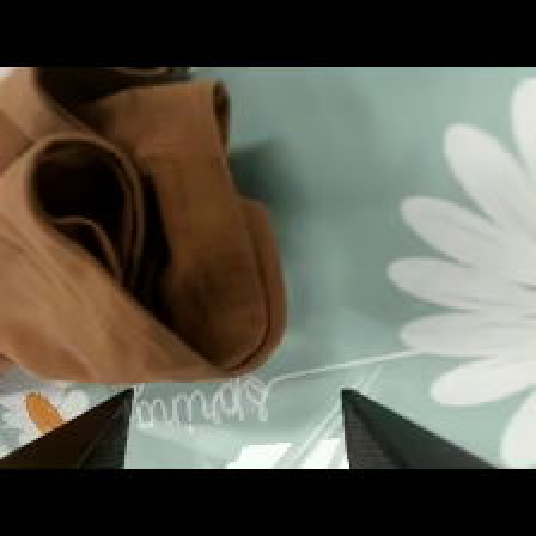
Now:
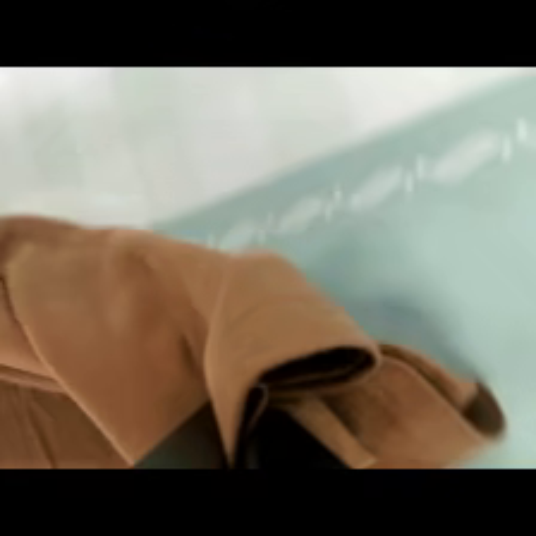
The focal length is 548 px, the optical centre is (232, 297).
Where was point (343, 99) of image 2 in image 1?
out of view
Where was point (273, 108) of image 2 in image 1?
out of view
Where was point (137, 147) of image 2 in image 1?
out of view
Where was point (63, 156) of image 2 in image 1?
out of view
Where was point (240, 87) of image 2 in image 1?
out of view
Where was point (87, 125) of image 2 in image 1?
out of view
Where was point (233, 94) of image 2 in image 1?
out of view
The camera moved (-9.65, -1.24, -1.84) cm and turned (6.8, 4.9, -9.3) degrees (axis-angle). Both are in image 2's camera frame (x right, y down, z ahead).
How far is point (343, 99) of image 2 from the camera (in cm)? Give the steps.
In image 1: out of view, so can't triangulate
Depth ~ 22.9 cm
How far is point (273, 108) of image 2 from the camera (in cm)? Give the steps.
In image 1: out of view, so can't triangulate
Depth ~ 24.7 cm
